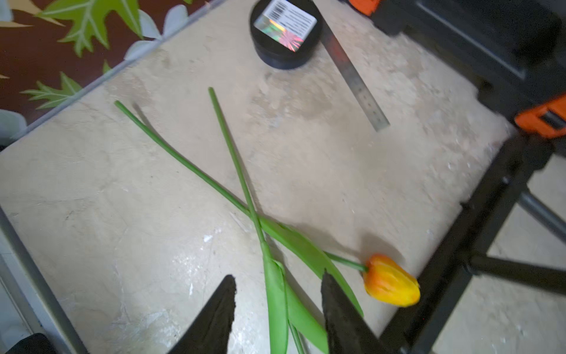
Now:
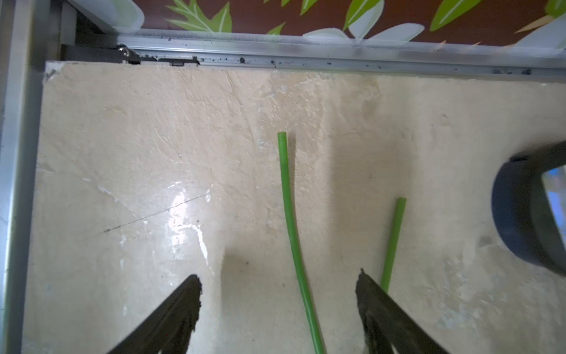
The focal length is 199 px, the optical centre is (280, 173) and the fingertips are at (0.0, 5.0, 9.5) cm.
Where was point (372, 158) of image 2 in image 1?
[183, 83]
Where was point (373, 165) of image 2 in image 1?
[186, 85]
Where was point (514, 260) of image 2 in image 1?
[289, 72]
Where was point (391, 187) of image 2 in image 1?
[202, 89]
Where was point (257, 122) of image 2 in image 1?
[111, 111]
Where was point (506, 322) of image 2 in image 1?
[304, 102]
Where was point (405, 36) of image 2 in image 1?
[181, 16]
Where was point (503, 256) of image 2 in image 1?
[282, 75]
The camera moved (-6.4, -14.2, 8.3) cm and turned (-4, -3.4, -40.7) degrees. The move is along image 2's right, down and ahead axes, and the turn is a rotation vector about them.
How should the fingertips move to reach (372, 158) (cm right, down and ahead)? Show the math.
In image 1: (183, 83)
Lens distortion: small
Without the rotation = (183, 83) rotated by (4, 3.4, 40.7) degrees = (281, 29)
Parallax in y = 29 - 158 = -129 px
Pixels from centre = 29 - 173 = -144 px
Depth = (focal length * move down - pixels from centre * move ahead) / parallax = (199 * (-14.2) - (-144) * 8.3) / (-129) = (-2825.8 - (-1195.2)) / (-129) = -1630.6 / (-129) = 12.6 cm
Right of the camera = (x - centre x) * depth / focal length = (372 - 280) * 12.6 / 199 = 5.8 cm
Down from the camera = (y - centre y) * depth / focal length = (158 - 173) * 12.6 / 199 = -0.9 cm
From the fingertips = (right, down, depth) - fingertips = (5.8, -0.9, 12.6) - (0.0, 5.0, 9.5) = (5.8, -5.9, 3.1) cm
Between the fingers? no
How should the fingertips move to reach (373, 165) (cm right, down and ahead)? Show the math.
In image 1: (186, 85)
Lens distortion: small
Without the rotation = (186, 85) rotated by (4, 3.4, 40.7) degrees = (282, 33)
Parallax in y = 33 - 165 = -132 px
Pixels from centre = 33 - 173 = -140 px
Depth = (focal length * move down - pixels from centre * move ahead) / parallax = (199 * (-14.2) - (-140) * 8.3) / (-132) = (-2825.8 - (-1162)) / (-132) = -1663.8 / (-132) = 12.6 cm
Right of the camera = (x - centre x) * depth / focal length = (373 - 280) * 12.6 / 199 = 5.9 cm
Down from the camera = (y - centre y) * depth / focal length = (165 - 173) * 12.6 / 199 = -0.5 cm
From the fingertips = (right, down, depth) - fingertips = (5.9, -0.5, 12.6) - (0.0, 5.0, 9.5) = (5.9, -5.5, 3.1) cm
Between the fingers? no
